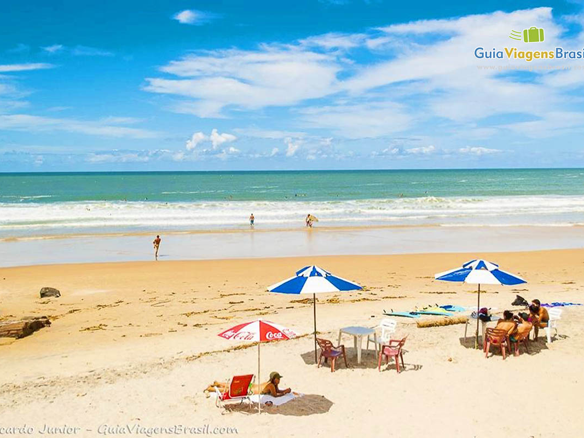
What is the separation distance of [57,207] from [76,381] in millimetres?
50095

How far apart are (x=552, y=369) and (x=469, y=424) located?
3053 mm

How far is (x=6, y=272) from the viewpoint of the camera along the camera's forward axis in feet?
70.1

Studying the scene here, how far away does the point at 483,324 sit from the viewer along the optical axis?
1099cm

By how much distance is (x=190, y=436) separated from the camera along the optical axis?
7652mm

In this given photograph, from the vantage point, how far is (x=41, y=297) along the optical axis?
1703 cm

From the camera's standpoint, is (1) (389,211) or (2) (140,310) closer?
(2) (140,310)

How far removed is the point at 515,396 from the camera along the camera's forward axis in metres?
8.72

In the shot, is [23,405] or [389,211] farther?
[389,211]

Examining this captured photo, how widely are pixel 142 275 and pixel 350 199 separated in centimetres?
4714

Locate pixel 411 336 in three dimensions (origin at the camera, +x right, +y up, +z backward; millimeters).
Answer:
(2729, -2674, -12026)

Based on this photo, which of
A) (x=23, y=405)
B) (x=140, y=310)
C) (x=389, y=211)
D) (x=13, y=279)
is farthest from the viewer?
(x=389, y=211)

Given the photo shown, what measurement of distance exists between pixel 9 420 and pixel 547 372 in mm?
9196

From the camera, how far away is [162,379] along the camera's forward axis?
384 inches

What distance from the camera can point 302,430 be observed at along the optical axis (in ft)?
25.4

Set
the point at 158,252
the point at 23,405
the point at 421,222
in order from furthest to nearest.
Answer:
the point at 421,222, the point at 158,252, the point at 23,405

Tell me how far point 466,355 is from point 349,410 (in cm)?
356

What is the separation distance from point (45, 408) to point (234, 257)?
1640cm

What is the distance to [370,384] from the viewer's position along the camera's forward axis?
9.48 metres

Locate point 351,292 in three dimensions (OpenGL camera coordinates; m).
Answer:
(1.98, -2.42, -17.52)

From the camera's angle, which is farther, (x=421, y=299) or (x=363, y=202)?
(x=363, y=202)

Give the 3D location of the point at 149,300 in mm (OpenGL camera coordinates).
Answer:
(-4449, -2543, -16582)

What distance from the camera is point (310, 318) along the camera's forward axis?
1394 cm
